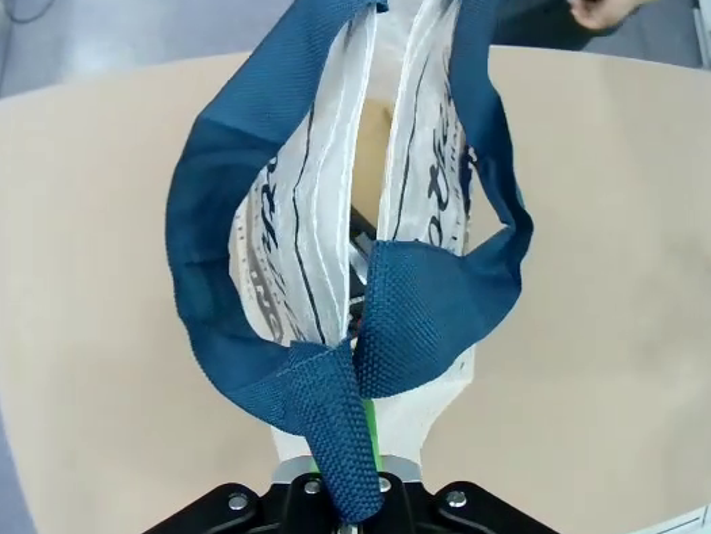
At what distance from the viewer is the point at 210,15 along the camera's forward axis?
4.578 feet

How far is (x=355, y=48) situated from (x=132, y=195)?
0.436 m

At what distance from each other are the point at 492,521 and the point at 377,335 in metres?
0.050

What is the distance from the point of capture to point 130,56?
138.5cm

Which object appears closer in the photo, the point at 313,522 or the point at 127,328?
the point at 313,522

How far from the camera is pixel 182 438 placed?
0.489 m

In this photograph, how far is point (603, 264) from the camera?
501 millimetres

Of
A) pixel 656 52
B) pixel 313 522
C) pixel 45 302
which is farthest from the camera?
pixel 656 52

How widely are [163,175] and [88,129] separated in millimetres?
108

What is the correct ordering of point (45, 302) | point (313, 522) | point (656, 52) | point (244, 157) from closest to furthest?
point (313, 522)
point (244, 157)
point (45, 302)
point (656, 52)

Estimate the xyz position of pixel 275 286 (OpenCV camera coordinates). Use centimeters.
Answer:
(-2.0, 0.5, 12.4)

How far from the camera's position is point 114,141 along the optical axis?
47.2 cm

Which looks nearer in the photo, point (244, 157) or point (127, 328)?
point (244, 157)

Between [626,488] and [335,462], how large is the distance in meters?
0.604

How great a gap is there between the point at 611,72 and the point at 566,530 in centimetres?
56.8

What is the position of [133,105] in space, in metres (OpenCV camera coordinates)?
(-0.238, -0.177, 0.472)

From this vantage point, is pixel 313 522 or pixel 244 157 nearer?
pixel 313 522

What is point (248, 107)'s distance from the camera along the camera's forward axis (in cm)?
11.6

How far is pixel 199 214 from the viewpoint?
0.127 metres

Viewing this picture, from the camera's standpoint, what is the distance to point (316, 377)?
104mm

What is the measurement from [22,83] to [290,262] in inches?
72.12

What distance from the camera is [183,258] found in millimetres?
129

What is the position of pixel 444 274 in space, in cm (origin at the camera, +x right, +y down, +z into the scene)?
(2.3, 0.2, 12.4)
